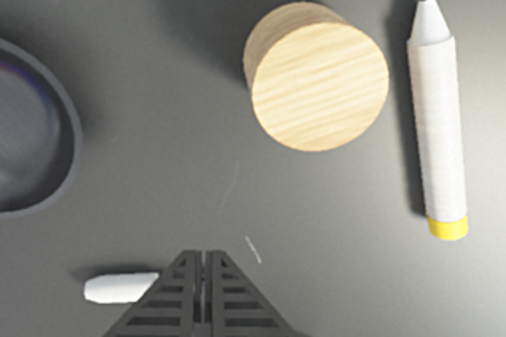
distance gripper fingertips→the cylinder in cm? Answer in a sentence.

Distance is 7.2 centimetres.

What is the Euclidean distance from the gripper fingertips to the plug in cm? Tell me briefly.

7.8 centimetres in a straight line.

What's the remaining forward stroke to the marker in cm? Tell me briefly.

3.5 centimetres more.

